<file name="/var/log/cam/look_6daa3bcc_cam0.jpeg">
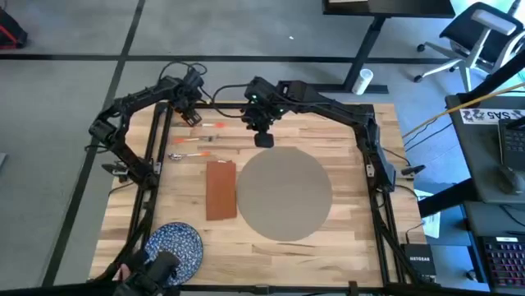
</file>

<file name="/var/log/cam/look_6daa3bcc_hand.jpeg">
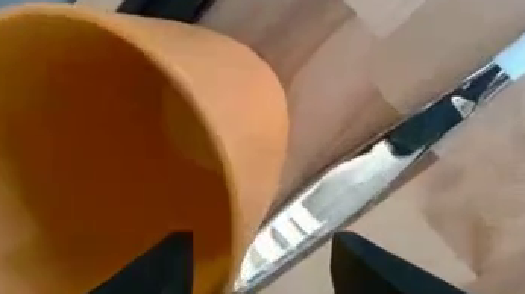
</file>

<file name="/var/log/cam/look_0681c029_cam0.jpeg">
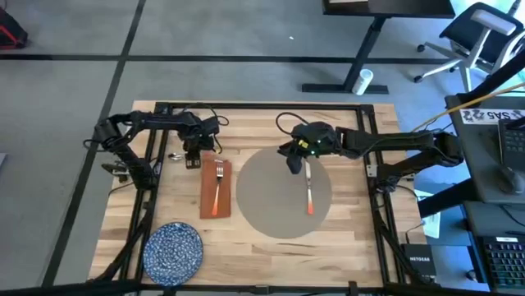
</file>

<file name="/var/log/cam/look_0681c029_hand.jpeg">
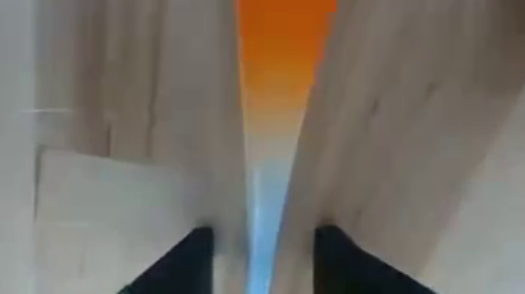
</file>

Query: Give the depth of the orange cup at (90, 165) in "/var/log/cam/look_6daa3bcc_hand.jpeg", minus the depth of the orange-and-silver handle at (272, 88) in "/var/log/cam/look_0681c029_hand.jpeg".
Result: 7.5 cm.
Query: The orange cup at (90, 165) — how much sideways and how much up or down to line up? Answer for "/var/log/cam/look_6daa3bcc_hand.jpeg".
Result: 5.1 cm left; 0.5 cm up.
